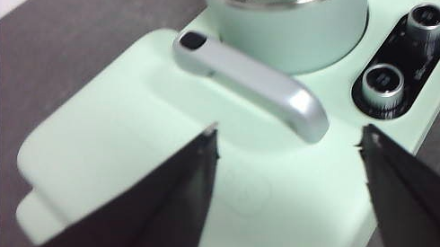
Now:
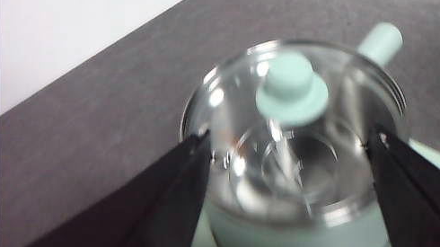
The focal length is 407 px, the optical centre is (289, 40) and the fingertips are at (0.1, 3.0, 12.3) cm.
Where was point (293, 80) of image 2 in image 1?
out of view
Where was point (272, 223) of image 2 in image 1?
[266, 3]
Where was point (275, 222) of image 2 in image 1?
[268, 3]
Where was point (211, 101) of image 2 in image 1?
out of view
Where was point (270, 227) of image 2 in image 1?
[265, 9]
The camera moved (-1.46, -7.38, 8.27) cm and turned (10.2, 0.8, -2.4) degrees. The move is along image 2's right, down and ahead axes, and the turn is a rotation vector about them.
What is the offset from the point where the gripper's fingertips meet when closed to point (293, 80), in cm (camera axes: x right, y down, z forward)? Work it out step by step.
Match in image 1: out of view, so can't triangulate
Depth: about 26.0 cm
Right of the camera = (x - centre x) * depth / focal length = (293 - 289) * 26.0 / 407 = 0.3 cm
Down from the camera = (y - centre y) * depth / focal length = (80 - 40) * 26.0 / 407 = 2.6 cm
From the fingertips = (right, down, depth) - fingertips = (0.3, 2.6, 26.0) - (0.1, 3.0, 12.3) = (0.2, -0.4, 13.7) cm
Between the fingers? no
